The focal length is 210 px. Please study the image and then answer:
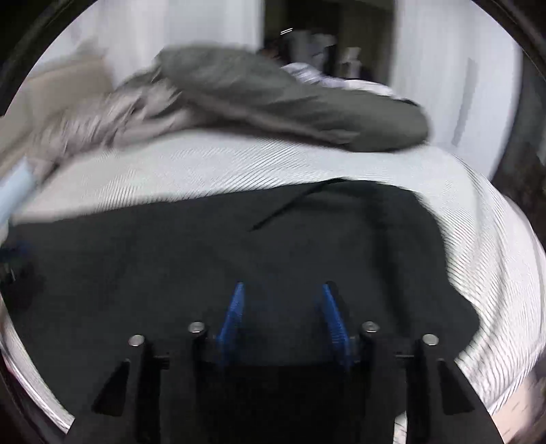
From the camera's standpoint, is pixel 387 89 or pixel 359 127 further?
pixel 387 89

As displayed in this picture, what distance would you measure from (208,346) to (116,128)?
77.8 centimetres

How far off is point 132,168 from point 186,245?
0.378 meters

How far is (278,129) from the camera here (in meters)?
0.457

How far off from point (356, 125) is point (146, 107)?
62.1 centimetres

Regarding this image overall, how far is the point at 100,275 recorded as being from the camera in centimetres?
18.1

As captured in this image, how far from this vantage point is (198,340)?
2.97 inches

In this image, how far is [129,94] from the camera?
19.17 inches

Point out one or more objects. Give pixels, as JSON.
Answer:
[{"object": "pants", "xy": [239, 253]}, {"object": "drawstring", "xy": [290, 205]}]

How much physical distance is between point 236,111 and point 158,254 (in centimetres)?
39.9

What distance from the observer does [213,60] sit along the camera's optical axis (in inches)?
17.63

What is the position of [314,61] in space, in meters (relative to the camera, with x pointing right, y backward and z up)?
(0.589, -2.504, 2.678)

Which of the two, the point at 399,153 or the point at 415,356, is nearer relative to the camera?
the point at 415,356

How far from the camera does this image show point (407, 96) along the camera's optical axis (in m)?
1.366

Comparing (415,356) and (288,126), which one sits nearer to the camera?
(415,356)

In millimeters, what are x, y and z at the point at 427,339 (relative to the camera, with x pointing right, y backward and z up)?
(65, -65, -48)

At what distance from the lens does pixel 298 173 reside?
37.1 cm

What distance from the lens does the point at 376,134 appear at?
41.3 centimetres
